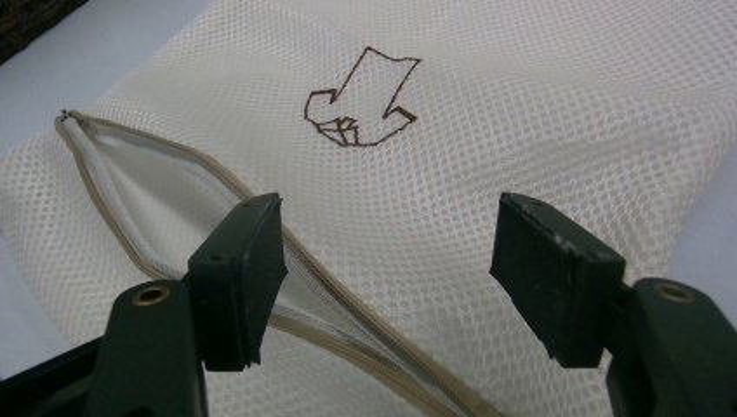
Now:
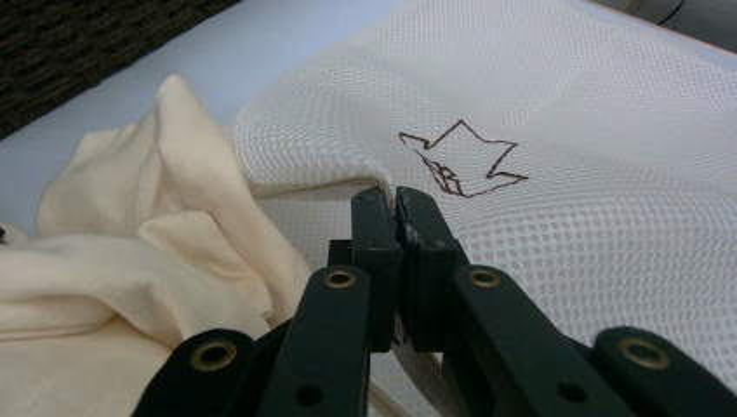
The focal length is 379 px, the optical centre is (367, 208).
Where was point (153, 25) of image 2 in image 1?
out of view
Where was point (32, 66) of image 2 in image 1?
out of view
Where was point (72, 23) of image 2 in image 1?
out of view
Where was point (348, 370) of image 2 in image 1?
on the gripper
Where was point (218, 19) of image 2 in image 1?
out of view
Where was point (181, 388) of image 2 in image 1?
on the gripper
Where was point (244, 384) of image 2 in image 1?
on the gripper
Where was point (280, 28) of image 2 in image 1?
out of view
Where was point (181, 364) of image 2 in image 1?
on the gripper
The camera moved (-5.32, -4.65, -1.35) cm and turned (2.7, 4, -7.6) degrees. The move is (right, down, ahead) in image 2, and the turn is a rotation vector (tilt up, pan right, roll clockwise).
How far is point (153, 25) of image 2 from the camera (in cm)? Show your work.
In image 1: out of view, so can't triangulate
Estimated depth ≈ 28.2 cm
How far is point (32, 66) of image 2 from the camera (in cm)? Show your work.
In image 1: out of view, so can't triangulate
Estimated depth ≈ 24.3 cm
